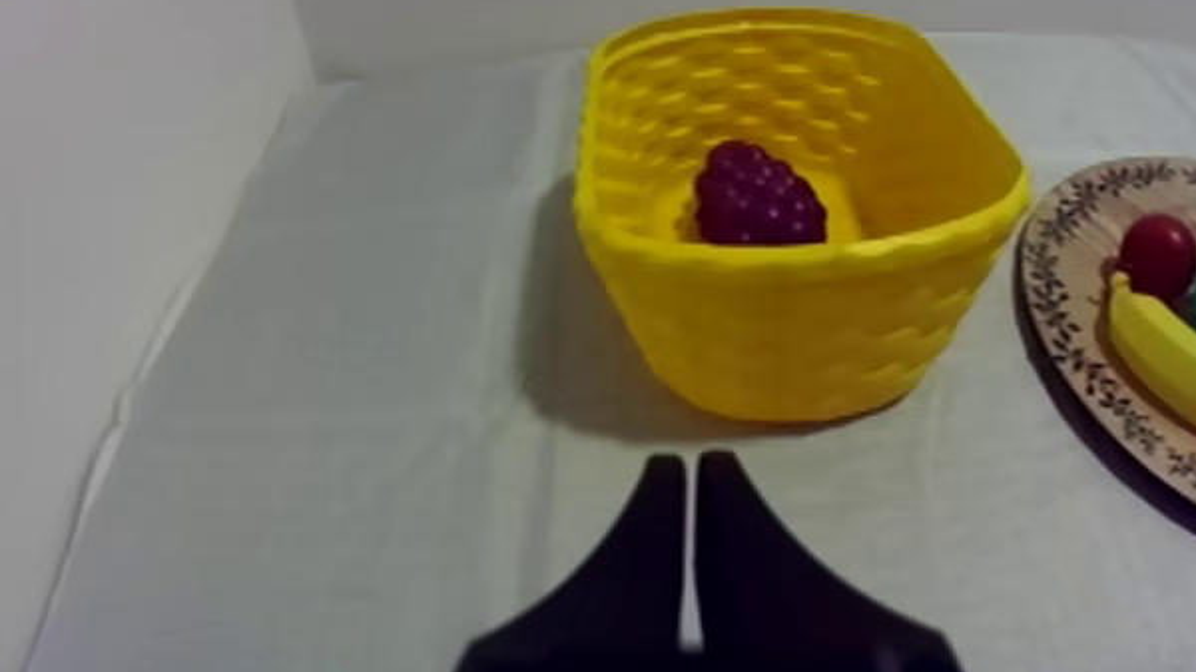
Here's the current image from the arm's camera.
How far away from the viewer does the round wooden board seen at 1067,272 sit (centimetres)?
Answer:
40.0 centimetres or so.
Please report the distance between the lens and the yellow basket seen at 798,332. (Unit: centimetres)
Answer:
About 29.3 centimetres from the camera.
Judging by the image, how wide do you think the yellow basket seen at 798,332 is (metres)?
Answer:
Around 0.175 metres, I'd say.
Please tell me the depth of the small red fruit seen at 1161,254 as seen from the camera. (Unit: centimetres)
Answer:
Looks like 36.1 centimetres.
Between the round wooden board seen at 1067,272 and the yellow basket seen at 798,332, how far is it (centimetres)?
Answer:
I'd say 21.1 centimetres.
